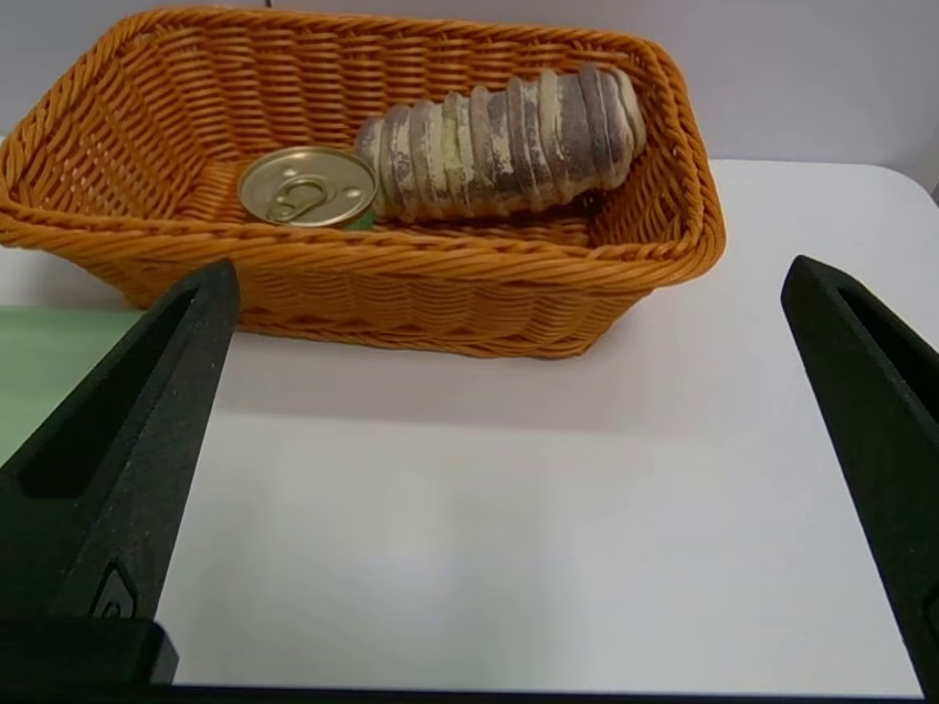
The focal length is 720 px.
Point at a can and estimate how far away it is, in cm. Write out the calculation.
Location: (310, 183)
Opposite edges: (239, 182), (376, 191)
Apparent span = √((376 − 239)² + (191 − 182)²) = 137 px
Physical span ≈ 6.7 cm
Depth = focal length × physical span / apparent span = 720 × 6.7 / 137 = 35.2 cm
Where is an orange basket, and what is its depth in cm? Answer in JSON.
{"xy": [207, 87], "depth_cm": 41.1}
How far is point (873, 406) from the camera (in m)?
0.098
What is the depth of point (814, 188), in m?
0.459
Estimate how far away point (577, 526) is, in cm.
28.8
